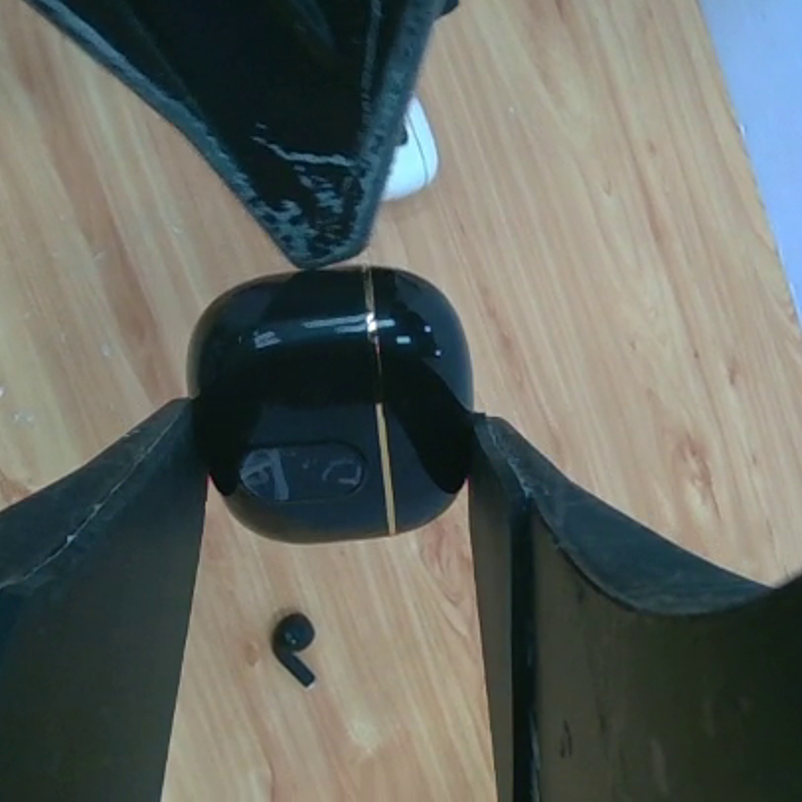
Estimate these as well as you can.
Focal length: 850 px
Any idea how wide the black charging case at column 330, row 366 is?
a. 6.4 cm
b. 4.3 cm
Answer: b.
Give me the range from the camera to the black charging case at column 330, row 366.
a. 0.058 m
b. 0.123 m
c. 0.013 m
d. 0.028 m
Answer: b.
